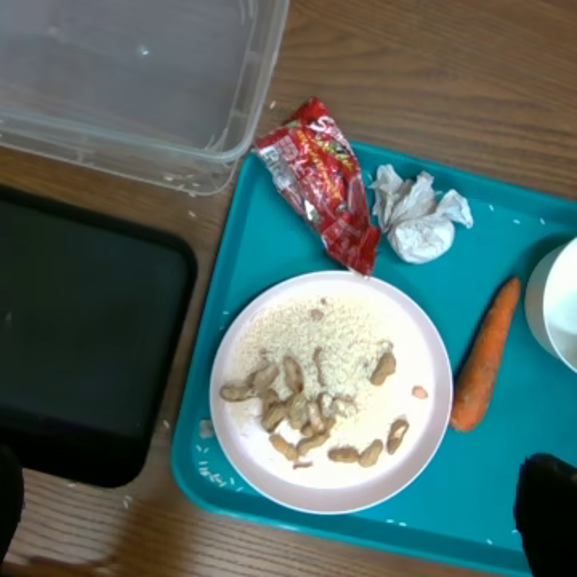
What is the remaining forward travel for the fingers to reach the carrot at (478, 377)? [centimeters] 26 cm
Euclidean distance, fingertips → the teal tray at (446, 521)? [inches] 15 in
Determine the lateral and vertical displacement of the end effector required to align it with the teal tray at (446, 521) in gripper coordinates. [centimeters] 14 cm right, 28 cm down
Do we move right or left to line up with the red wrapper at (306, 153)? right
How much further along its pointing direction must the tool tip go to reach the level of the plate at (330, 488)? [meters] 0.23 m
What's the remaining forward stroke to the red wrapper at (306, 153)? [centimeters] 32 cm
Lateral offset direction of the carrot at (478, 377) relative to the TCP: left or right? right
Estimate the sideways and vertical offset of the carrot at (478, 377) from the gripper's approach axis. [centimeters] 16 cm right, 16 cm down
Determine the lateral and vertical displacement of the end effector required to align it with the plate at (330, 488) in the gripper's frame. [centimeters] 5 cm right, 25 cm down
